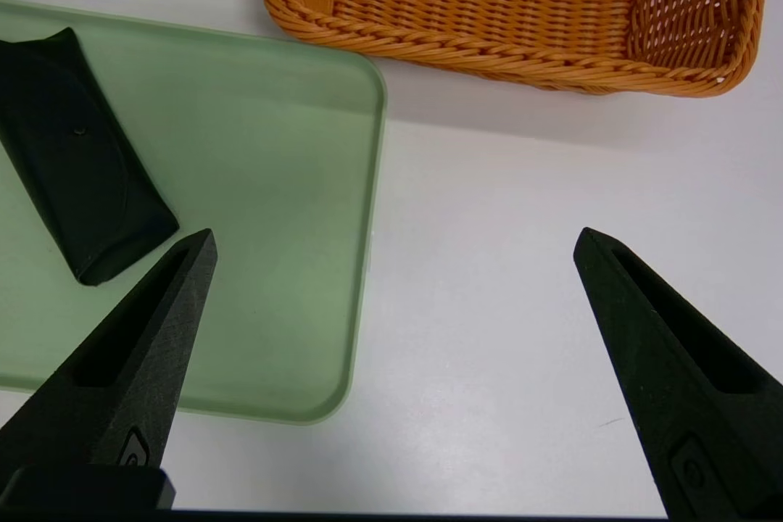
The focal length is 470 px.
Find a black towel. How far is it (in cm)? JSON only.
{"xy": [66, 153], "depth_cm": 30.5}
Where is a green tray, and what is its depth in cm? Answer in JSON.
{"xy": [291, 218], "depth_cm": 34.7}
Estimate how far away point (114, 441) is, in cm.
6.6
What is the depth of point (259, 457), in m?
0.336
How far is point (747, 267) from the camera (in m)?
0.364
